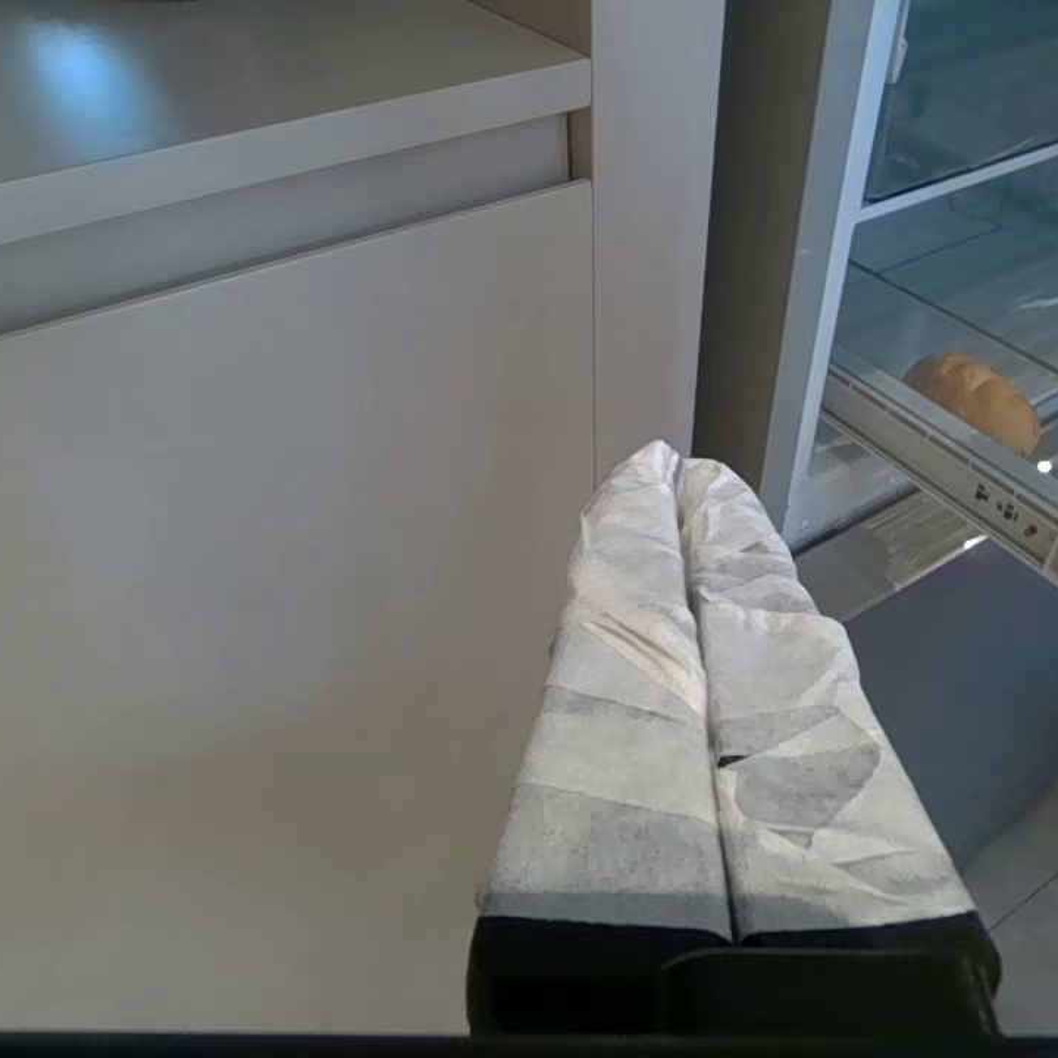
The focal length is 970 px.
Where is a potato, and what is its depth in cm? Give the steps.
Pixel: (952, 376)
Endpoints: (924, 360), (1039, 434)
Span in pixels = √((1039 − 924)² + (434 − 360)²) = 137 px
True span ≈ 8.3 cm
Depth = focal length × true span / span in pixels = 970 × 8.3 / 137 = 58.8 cm
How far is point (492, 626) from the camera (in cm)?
56.5
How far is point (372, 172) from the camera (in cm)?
37.2
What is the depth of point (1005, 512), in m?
0.549
